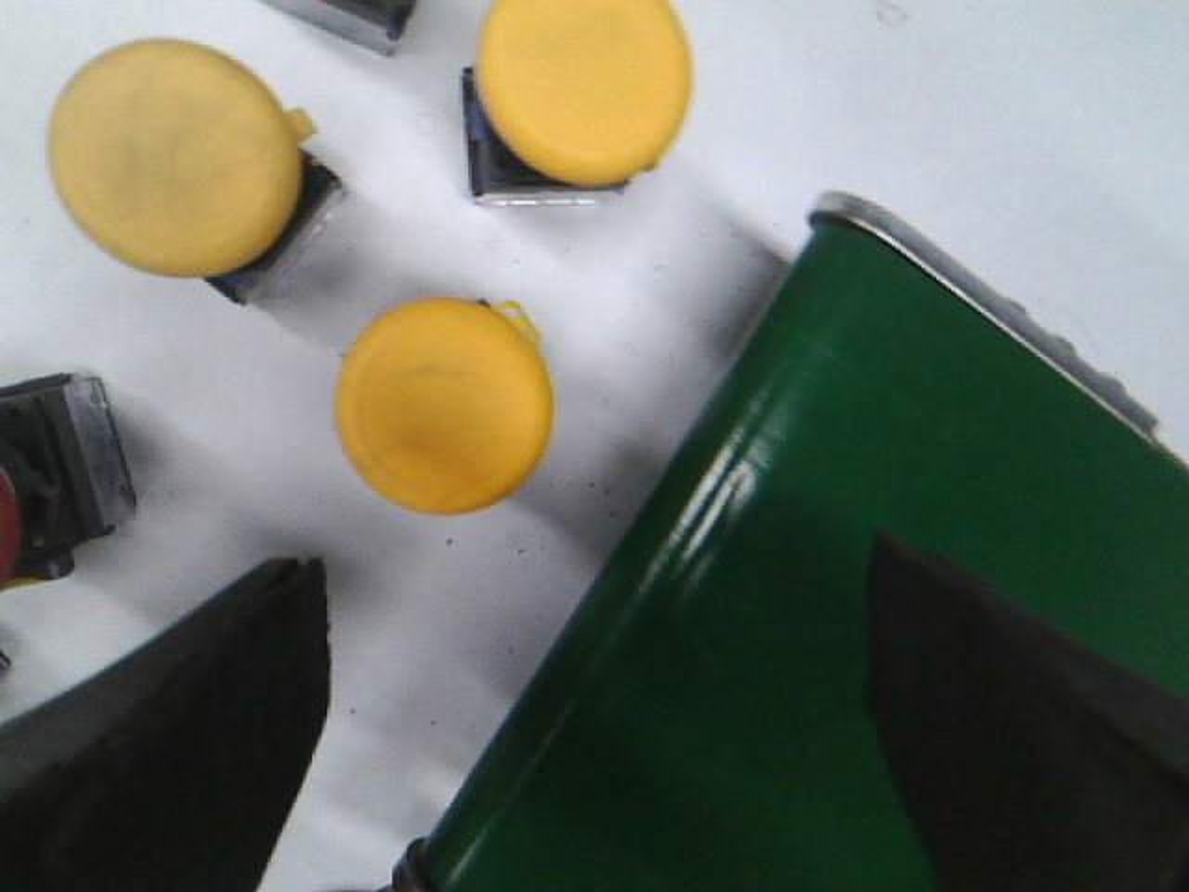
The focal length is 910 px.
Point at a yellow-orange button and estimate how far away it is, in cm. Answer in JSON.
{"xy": [175, 157], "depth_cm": 14.7}
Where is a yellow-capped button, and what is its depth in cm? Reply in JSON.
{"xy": [584, 82], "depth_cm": 15.8}
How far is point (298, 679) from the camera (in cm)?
10.4
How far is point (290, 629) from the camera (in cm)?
10.3
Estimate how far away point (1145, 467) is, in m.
0.190
